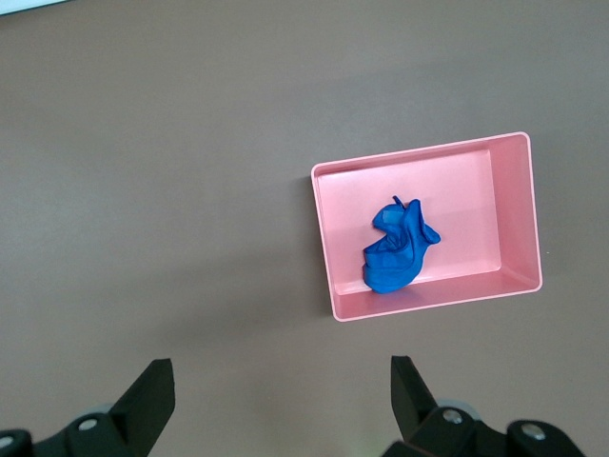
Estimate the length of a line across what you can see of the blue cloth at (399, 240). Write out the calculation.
Physical size ≈ 15.9 cm
Opposite edges: (369, 287), (421, 208)
Apparent size = sqrt((421 - 369)^2 + (287 - 208)^2) = 95 px
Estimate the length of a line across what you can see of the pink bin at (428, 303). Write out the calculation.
Physical size ≈ 33.2 cm
Opposite edges: (323, 244), (536, 210)
Apparent size = sqrt((536 - 323)^2 + (244 - 210)^2) = 216 px
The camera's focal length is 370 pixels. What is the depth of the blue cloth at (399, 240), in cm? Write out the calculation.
Distance from the camera = focal length * physical size / apparent size = 370 * 15.9 / 95 = 61.9 cm
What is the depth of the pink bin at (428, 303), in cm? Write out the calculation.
Distance from the camera = focal length * physical size / apparent size = 370 * 33.2 / 216 = 56.9 cm
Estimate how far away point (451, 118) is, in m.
0.615
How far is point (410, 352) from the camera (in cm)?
66.6
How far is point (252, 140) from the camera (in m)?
0.624
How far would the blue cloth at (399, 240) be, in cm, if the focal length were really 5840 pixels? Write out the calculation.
Distance from the camera = focal length * physical size / apparent size = 5840 * 15.9 / 95 = 977.4 cm
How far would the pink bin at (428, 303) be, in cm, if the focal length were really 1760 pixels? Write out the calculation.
Distance from the camera = focal length * physical size / apparent size = 1760 * 33.2 / 216 = 270.5 cm
